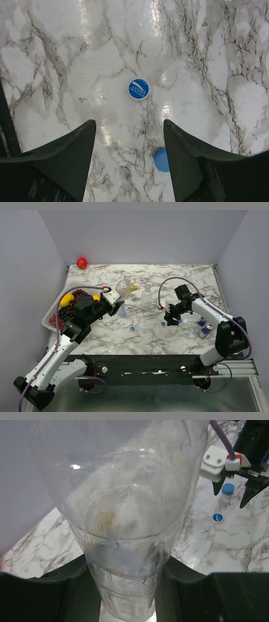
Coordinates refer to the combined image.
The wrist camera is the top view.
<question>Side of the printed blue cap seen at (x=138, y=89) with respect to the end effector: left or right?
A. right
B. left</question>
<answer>A</answer>
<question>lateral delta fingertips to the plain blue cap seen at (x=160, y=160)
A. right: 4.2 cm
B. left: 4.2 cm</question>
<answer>A</answer>
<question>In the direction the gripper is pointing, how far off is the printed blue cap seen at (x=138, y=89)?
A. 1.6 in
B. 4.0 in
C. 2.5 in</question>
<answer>C</answer>
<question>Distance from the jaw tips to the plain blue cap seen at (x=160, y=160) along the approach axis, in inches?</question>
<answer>0.2 in</answer>
